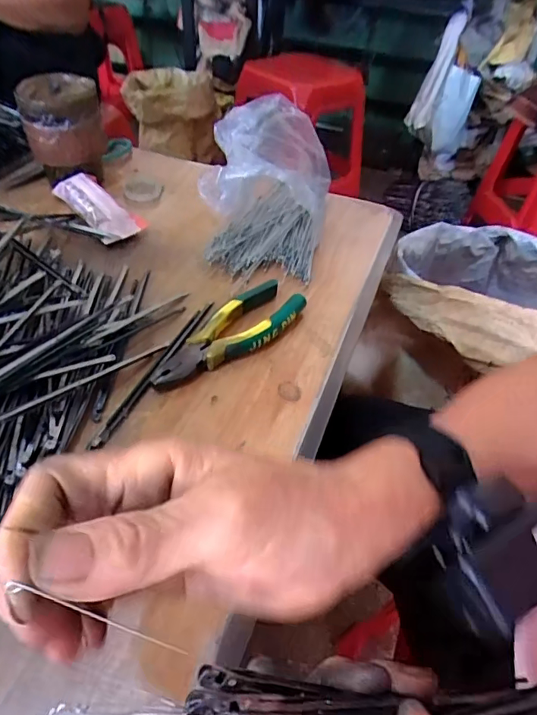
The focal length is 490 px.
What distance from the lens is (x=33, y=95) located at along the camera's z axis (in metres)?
0.518

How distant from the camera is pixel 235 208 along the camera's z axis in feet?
1.776

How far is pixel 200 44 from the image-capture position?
208.7 cm

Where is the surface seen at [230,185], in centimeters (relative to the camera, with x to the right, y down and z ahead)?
(-4.0, -18.3, 51.9)

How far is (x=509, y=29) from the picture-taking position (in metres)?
1.904

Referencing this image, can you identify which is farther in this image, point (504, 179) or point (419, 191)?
point (504, 179)

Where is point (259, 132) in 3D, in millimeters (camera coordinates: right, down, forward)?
(-11, -258, 560)

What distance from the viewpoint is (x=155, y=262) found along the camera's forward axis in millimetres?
504

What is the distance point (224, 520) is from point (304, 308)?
32.8cm

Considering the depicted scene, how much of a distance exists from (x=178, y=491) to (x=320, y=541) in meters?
0.051

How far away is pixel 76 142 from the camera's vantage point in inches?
21.55

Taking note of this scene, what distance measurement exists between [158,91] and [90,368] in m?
1.480

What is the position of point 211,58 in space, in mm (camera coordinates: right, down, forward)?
(-248, -1314, 2140)

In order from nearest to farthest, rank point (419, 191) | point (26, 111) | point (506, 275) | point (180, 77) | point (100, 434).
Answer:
point (100, 434)
point (26, 111)
point (506, 275)
point (419, 191)
point (180, 77)

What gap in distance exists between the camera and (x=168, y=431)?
1.151 ft

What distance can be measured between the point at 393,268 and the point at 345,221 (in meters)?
0.093

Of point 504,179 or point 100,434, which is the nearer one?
point 100,434

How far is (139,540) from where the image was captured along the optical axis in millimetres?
141

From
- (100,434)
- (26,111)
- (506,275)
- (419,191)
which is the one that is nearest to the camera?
(100,434)

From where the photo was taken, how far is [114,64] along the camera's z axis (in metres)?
2.312

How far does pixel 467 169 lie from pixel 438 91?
35.1 cm

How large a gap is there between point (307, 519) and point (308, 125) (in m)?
0.532

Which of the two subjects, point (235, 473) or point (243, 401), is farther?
point (243, 401)
